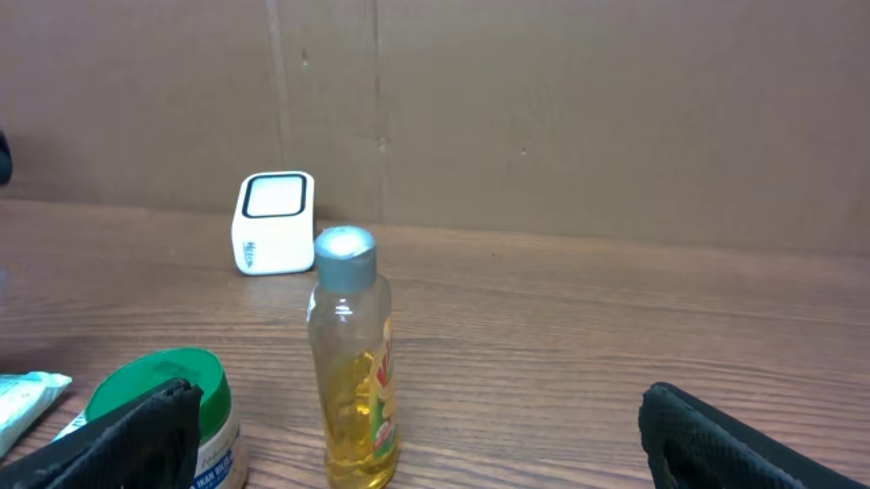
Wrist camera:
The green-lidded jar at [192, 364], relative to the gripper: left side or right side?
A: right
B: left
B
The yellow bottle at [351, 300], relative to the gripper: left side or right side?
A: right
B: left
B
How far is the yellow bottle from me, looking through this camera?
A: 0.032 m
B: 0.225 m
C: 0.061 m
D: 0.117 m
B
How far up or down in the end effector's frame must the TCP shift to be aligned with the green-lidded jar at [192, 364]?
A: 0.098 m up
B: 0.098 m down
B
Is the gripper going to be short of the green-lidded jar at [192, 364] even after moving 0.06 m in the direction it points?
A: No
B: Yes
B
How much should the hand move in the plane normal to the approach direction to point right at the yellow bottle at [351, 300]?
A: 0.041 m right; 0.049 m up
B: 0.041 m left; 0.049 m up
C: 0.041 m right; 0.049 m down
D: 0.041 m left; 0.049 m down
D
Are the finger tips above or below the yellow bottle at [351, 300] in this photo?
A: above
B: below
B
